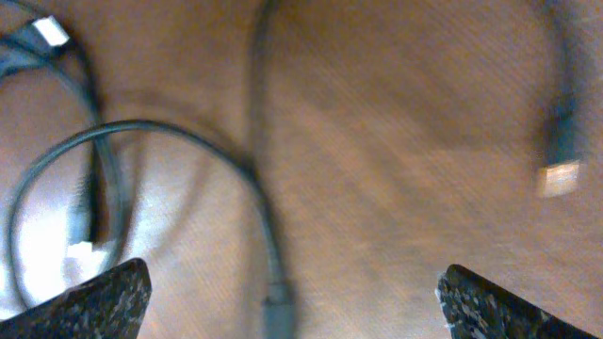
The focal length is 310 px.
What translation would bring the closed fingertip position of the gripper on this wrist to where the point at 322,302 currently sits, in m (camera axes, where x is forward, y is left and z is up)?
(0.062, -0.011, -0.035)

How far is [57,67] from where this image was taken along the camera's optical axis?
19.3 cm

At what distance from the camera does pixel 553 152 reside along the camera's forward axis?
0.135m

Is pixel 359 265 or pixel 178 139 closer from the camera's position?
pixel 359 265

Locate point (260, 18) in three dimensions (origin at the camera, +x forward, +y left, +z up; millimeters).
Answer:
(168, 23, 83)

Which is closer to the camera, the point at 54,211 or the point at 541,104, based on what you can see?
the point at 541,104

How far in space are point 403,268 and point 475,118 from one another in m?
0.080

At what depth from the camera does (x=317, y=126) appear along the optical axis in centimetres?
16.0

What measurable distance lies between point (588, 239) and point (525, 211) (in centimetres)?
2.7

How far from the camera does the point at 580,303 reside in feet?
0.435

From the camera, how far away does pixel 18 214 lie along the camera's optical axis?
199mm

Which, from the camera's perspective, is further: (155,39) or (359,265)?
(155,39)

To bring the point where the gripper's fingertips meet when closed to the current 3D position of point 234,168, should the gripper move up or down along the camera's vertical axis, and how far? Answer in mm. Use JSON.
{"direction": "up", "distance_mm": 35}

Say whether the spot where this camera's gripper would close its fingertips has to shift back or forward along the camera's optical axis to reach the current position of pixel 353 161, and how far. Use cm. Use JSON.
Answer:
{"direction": "forward", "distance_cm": 6.0}

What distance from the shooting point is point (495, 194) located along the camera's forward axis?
14.1 centimetres

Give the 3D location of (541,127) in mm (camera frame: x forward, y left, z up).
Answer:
(137, -108, 19)

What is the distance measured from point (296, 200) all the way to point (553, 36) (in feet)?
0.464

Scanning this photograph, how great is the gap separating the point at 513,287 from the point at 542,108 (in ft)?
0.270

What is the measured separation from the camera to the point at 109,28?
7.44 inches

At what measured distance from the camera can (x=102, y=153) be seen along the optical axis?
0.607 feet

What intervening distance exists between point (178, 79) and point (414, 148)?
13.7cm

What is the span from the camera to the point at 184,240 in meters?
0.175

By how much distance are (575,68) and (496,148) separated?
4.7 centimetres

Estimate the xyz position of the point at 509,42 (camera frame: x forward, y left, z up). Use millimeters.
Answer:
(140, -96, 59)

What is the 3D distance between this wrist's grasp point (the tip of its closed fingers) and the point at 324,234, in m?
0.064
